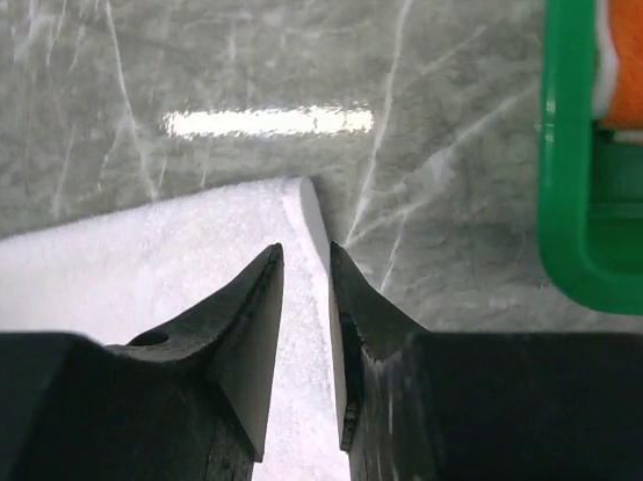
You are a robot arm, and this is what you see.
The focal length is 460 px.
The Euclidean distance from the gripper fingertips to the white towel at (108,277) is 5.8 inches.
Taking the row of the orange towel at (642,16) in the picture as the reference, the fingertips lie below it.
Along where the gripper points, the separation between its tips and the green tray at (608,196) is 1.1 inches.
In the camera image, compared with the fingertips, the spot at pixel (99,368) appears lower.
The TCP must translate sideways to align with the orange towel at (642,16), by 3.8 inches to the right.
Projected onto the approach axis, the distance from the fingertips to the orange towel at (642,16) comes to 1.7 inches.
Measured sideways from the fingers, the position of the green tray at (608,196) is 4.4 inches to the right.
